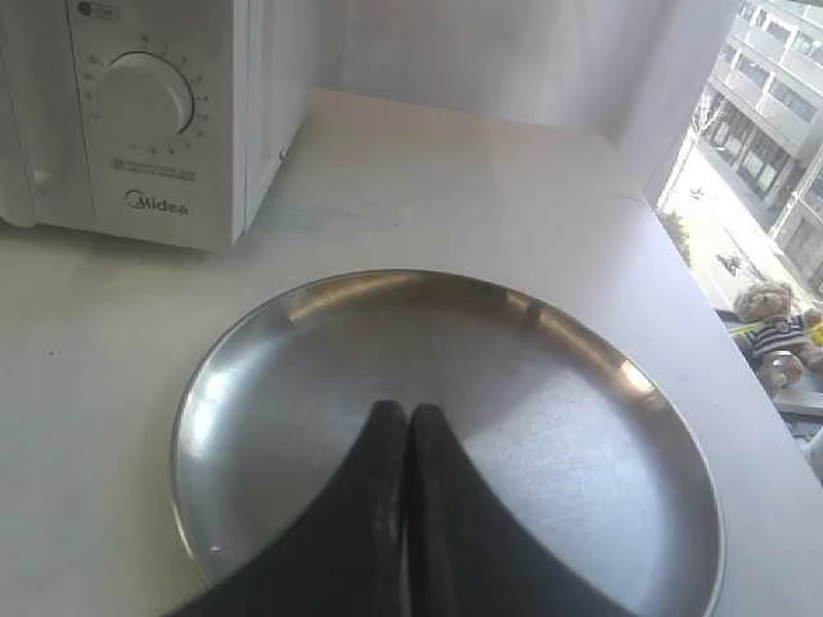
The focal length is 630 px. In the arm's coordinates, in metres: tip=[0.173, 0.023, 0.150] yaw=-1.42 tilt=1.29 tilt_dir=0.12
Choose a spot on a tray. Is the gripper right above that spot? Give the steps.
Tray: pixel (578, 437)
Where the gripper would land: below the image
Gap right in the image ≈ 0.113 m
Gap up in the image ≈ 0.148 m
Image right, in the arm's axes = (cos(yaw), sin(yaw)) = (cos(-1.42), sin(-1.42)) = (0.150, -0.989)
Image up, in the arm's axes = (-sin(yaw), cos(yaw)) = (0.989, 0.150)
Move = gap right * image right + gap up * image up = 0.113 * (0.150, -0.989) + 0.148 * (0.989, 0.150) = (0.163, -0.090) m
New position = tip + move = (0.173, 0.023) + (0.163, -0.090) = (0.336, -0.067) m
Distance to move = sqrt(0.163^2 + (-0.090)^2) = 0.186 m
Lined up (within 0.02 m)? 0.186 >= 0.02, so no
